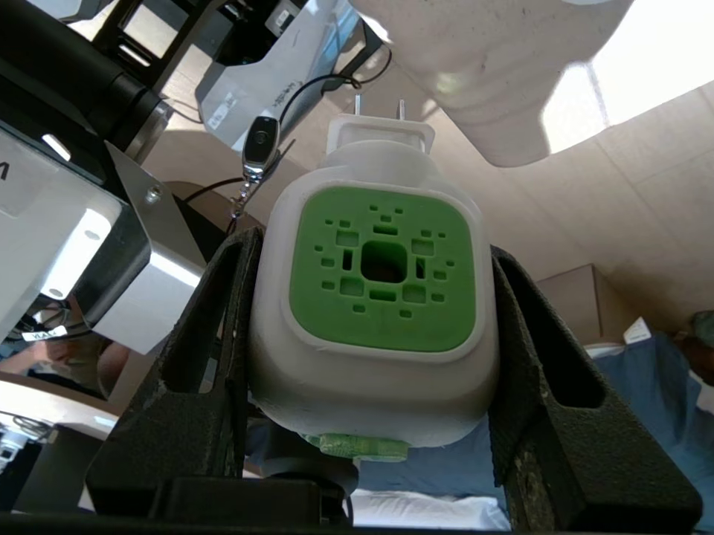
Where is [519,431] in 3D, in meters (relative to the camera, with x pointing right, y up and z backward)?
(0.029, -0.029, -0.088)

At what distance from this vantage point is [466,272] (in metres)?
0.099

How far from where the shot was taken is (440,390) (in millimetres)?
90

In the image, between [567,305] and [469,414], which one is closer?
[469,414]

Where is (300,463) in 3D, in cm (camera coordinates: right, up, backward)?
(-4.5, -15.5, -37.9)

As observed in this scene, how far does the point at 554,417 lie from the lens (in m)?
0.080

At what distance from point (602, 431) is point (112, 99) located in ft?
1.449

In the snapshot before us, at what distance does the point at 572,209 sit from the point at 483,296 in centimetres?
133.0

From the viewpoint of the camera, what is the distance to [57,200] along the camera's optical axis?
303 mm

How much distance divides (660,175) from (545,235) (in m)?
0.310

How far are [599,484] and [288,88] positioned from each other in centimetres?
93.7

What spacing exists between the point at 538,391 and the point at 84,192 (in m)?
0.329

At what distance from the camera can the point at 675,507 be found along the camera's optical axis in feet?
0.218

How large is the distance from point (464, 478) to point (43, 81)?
1323 millimetres

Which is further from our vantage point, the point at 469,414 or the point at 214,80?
the point at 214,80

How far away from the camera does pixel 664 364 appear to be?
1.085 m

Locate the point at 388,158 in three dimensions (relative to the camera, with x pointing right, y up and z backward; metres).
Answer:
(0.008, 0.027, -0.121)

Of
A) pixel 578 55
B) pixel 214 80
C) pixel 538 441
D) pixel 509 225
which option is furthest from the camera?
pixel 509 225

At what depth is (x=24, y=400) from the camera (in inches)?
41.95

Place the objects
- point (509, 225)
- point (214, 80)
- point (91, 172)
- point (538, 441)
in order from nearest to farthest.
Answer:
point (538, 441) → point (91, 172) → point (214, 80) → point (509, 225)

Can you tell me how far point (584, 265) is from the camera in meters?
1.452

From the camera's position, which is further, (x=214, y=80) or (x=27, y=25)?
(x=214, y=80)

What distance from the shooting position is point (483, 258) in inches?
3.99
